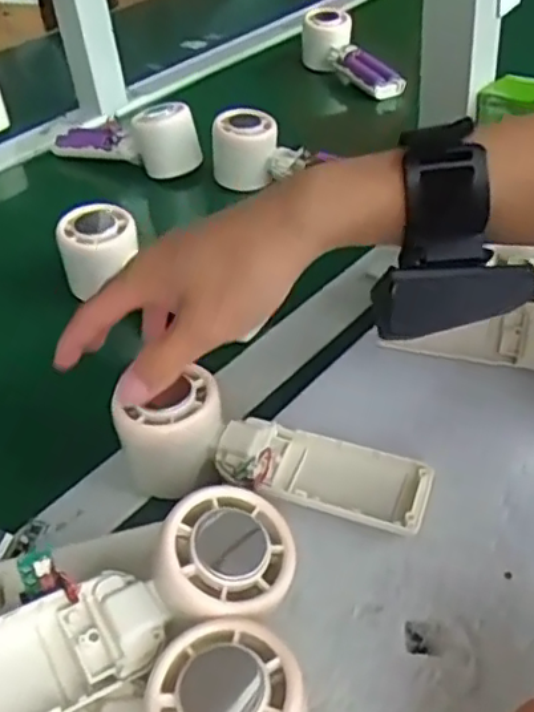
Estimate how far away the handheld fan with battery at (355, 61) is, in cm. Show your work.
Opposite edges: (301, 33), (406, 82)
Physical size ≈ 13.3 cm
Apparent size = √((406 − 301)² + (82 − 33)²) = 116 px
Focal length ≈ 750 px
Depth = focal length × physical size / apparent size = 750 × 13.3 / 116 = 86.0 cm
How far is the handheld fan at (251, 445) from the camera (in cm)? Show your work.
Opposite edges: (113, 423), (433, 472)
Physical size ≈ 16.8 cm
Apparent size = √((433 − 113)² + (472 − 423)²) = 324 px
Depth = focal length × physical size / apparent size = 750 × 16.8 / 324 = 38.9 cm
